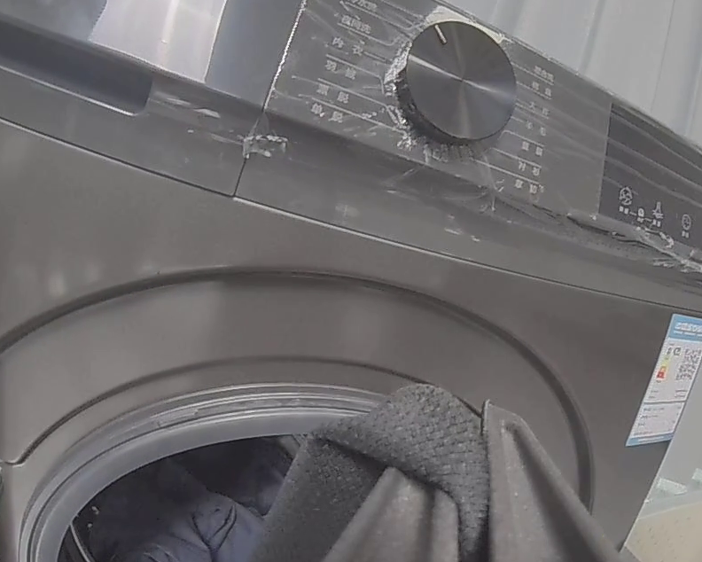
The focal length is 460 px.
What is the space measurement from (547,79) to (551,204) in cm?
7.2

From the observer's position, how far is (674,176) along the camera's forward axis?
25.7cm

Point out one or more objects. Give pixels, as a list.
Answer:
- cloth (417,420)

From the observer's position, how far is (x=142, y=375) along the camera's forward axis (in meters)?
0.23

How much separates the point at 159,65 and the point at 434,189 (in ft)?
0.44

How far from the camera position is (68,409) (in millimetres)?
224

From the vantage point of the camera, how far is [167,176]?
192mm

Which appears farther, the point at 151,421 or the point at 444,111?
the point at 151,421

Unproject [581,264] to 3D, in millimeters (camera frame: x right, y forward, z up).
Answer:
(135, 252, 6)

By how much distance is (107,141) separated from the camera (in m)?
0.18

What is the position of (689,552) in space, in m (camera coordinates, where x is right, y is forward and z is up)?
(0.624, 0.729, -0.595)

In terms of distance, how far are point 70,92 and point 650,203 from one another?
0.32m

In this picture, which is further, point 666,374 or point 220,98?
point 666,374

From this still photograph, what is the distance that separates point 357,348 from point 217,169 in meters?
0.11

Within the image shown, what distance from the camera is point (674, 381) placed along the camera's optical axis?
0.32m

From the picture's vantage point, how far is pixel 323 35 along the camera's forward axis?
185 mm

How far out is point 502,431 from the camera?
8.2cm

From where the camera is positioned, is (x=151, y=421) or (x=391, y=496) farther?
(x=151, y=421)
